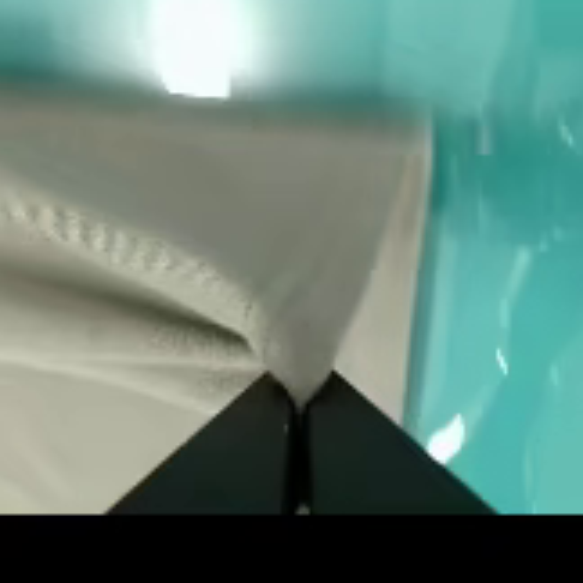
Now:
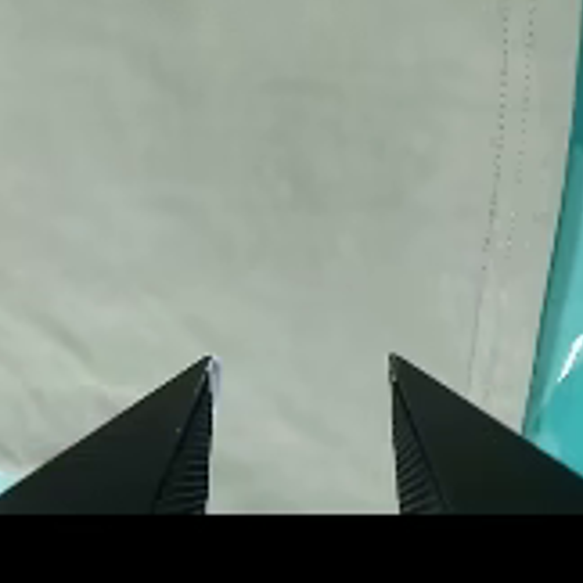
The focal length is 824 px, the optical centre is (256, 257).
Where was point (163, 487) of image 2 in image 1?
on the gripper
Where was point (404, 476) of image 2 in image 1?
on the gripper
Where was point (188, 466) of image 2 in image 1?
on the gripper
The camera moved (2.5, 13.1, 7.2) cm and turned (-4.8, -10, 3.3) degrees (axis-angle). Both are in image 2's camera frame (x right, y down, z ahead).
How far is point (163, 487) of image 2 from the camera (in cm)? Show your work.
Match in image 1: it moves with the camera, so can't triangulate
Depth by eye ≈ 12.6 cm
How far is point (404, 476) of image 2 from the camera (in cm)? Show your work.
Match in image 1: it moves with the camera, so can't triangulate
Depth by eye ≈ 15.1 cm
